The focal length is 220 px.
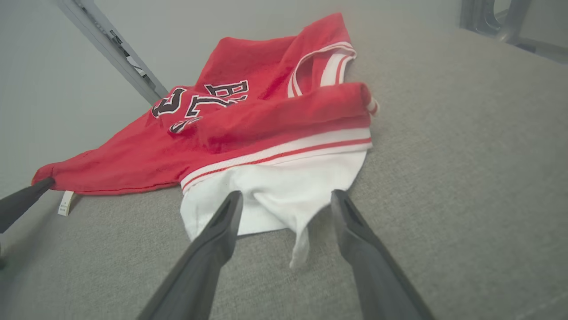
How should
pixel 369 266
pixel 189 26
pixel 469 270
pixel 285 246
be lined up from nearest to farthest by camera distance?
pixel 369 266
pixel 469 270
pixel 285 246
pixel 189 26

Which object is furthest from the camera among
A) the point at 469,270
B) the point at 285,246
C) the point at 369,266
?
the point at 285,246

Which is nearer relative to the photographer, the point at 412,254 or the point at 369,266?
the point at 369,266

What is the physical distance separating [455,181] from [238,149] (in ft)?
0.490

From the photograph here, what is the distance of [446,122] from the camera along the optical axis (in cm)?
13.8

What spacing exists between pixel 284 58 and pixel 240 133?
0.121 meters

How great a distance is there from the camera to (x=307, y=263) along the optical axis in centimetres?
11.9

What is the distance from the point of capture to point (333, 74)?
0.680ft

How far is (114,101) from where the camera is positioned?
648 millimetres

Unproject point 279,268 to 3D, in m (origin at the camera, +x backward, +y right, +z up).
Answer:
(-0.123, -0.002, -0.062)

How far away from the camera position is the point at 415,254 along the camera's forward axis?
0.337 ft

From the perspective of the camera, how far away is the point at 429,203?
0.370 ft

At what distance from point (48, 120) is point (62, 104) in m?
0.078

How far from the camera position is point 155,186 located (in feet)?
0.674

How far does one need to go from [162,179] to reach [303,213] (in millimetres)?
153

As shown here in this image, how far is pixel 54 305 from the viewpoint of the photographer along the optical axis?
171 mm

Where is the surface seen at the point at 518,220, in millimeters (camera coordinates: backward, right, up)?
(-92, 105, -27)

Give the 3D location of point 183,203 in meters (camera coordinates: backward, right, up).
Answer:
(-0.157, -0.071, -0.033)

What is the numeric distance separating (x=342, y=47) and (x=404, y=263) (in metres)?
0.208

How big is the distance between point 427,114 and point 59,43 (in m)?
0.818

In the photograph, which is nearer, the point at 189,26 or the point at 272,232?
the point at 272,232

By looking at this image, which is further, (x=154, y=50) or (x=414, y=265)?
(x=154, y=50)

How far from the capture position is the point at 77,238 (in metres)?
0.212
